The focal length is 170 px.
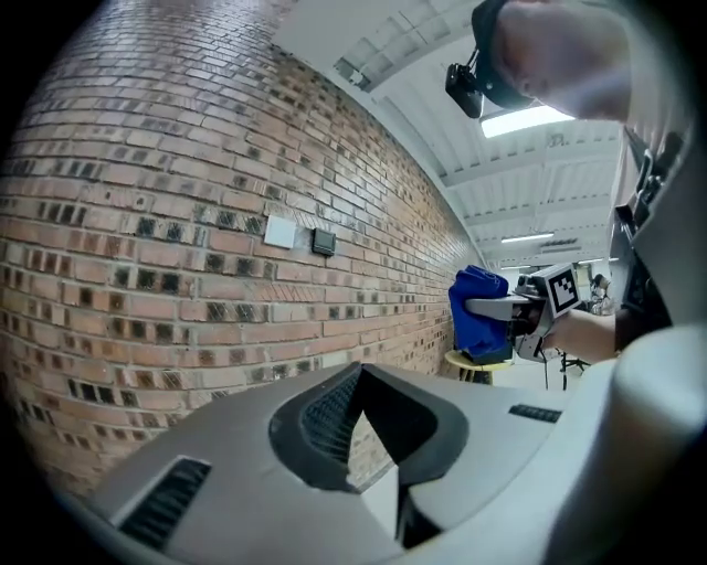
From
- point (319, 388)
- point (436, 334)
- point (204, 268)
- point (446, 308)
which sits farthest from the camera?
point (446, 308)

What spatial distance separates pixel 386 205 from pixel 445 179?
214.1 cm

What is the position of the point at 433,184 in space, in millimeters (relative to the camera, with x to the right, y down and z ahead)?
(981, -1214, 1800)

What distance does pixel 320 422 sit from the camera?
63 millimetres

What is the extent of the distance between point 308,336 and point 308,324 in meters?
0.038

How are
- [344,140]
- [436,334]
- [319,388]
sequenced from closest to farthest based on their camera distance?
1. [319,388]
2. [344,140]
3. [436,334]

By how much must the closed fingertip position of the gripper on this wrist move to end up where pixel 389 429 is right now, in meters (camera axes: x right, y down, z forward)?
(0.011, 0.028, -0.037)

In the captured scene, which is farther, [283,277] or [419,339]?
[419,339]

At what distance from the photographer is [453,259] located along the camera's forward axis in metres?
2.034

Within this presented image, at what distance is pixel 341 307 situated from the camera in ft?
2.143

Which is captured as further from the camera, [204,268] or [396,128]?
[396,128]

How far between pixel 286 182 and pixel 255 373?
2.066 feet

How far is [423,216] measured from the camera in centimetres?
136.4

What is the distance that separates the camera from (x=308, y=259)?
22.17 inches

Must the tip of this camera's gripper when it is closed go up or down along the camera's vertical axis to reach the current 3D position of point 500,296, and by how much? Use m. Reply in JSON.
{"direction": "up", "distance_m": 0.032}

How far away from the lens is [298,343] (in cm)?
51.3

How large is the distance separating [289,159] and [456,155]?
2.498 m

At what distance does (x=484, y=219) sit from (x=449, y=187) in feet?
4.116

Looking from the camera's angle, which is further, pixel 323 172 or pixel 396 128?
pixel 396 128

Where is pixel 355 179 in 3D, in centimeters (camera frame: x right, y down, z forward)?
(0.1, -52.1, 76.7)

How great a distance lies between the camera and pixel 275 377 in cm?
44.6

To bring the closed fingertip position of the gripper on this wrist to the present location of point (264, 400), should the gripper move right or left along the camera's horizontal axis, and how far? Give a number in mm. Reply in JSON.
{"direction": "left", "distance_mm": 49}

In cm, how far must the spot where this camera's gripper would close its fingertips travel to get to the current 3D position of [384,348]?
79.9

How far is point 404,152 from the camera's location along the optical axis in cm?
128.8

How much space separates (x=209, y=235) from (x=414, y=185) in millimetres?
1519

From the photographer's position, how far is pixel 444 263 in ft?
5.596

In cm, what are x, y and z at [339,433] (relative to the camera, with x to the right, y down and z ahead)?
(-0.8, 8.4, 7.3)
